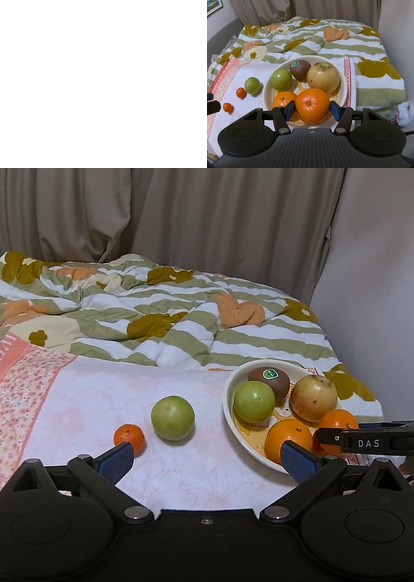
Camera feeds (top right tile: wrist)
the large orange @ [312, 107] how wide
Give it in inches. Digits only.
1.9
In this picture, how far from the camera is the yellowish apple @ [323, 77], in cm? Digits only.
18.6
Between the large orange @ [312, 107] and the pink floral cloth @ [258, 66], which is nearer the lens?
large orange
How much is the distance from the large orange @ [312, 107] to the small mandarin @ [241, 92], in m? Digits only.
0.259
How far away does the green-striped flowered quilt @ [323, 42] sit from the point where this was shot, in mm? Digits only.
673
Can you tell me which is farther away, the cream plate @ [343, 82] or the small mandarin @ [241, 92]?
small mandarin
